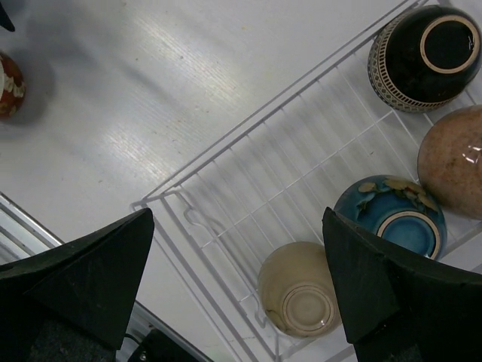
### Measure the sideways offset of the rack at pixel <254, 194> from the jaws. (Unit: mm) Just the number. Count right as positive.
+15

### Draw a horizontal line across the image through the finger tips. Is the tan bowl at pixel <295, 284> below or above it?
below

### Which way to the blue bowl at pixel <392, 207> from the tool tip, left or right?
right

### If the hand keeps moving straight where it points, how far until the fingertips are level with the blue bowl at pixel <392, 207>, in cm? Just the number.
8.6

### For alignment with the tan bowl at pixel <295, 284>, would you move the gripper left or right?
right

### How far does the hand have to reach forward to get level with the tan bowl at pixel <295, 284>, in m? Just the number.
0.034

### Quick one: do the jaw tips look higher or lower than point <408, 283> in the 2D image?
higher

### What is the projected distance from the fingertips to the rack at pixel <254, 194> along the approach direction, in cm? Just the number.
16.5

